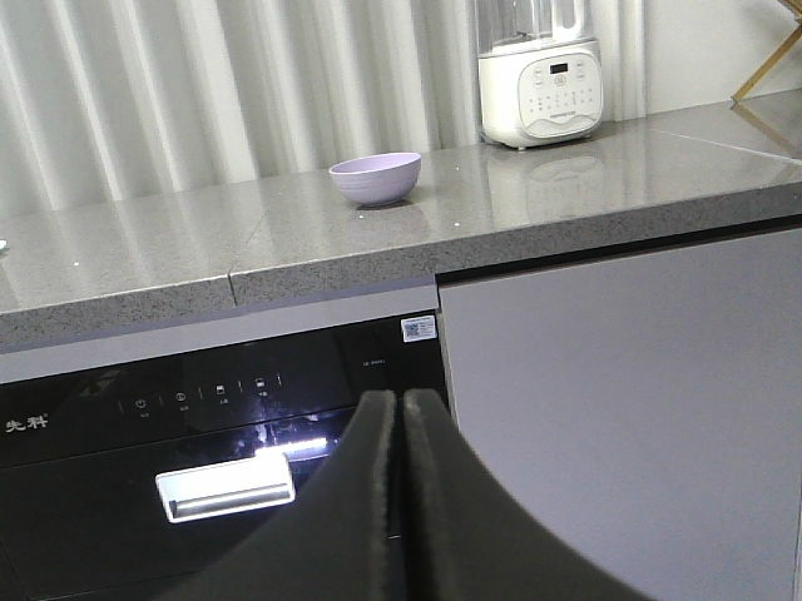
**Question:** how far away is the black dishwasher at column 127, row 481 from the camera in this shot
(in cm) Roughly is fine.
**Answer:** 80 centimeters

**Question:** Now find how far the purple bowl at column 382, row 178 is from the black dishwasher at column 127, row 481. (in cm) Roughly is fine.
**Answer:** 51 centimeters

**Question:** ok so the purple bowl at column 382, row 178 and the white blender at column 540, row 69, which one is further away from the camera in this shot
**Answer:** the white blender

